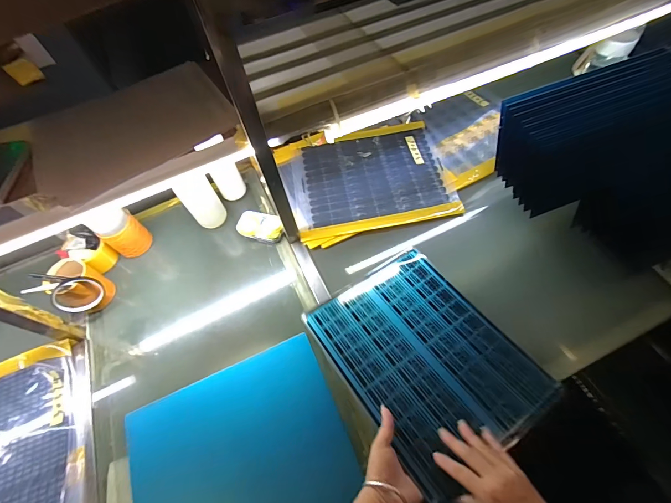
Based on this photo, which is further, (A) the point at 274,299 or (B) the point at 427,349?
(A) the point at 274,299

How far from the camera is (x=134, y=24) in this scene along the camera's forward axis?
1.25 metres

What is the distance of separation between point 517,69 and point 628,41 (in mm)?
384

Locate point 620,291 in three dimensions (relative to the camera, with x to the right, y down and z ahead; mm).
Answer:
(551, 77, 631)

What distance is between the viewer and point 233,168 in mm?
769

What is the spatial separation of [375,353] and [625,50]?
88.5 cm

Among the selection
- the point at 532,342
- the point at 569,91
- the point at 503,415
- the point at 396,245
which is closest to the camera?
the point at 503,415

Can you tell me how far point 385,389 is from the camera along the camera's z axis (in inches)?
21.42

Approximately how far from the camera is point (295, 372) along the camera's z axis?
624 mm

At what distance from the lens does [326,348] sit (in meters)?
0.59

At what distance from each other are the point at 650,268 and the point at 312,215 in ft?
2.27

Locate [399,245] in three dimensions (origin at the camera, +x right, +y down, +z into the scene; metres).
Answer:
(0.197, -0.018, 0.996)

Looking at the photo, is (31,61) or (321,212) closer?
(321,212)

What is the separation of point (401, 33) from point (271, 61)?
24.5 cm

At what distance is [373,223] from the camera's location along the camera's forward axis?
0.76 meters

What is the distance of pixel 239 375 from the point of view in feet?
2.06

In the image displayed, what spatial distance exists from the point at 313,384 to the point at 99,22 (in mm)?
1397

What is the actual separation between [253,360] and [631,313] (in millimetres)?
726

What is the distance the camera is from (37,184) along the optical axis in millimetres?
475

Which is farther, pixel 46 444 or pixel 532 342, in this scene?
pixel 532 342

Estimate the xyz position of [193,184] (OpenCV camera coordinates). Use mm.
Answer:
(-307, -145, 707)

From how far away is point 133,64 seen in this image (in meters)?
1.30

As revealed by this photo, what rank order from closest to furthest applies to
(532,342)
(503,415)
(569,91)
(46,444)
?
(503,415) < (46,444) < (569,91) < (532,342)
